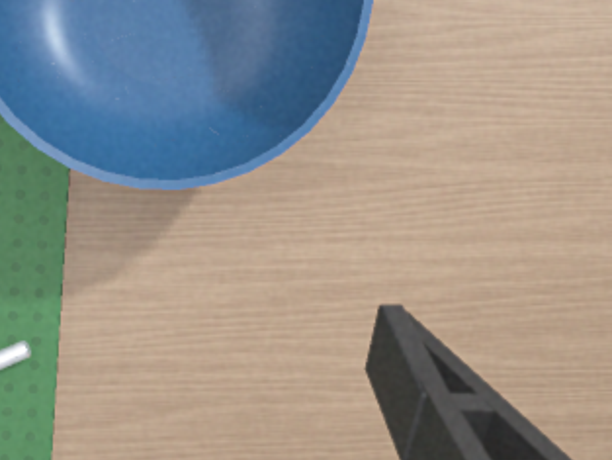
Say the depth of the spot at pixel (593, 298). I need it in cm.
26.8 centimeters
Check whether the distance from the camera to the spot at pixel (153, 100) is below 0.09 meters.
no
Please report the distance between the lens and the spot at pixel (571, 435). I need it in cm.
26.9 centimeters
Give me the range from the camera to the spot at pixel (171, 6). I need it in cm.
21.4 centimeters
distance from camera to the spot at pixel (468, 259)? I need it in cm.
25.4 centimeters
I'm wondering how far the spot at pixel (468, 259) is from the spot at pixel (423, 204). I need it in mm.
29 millimeters
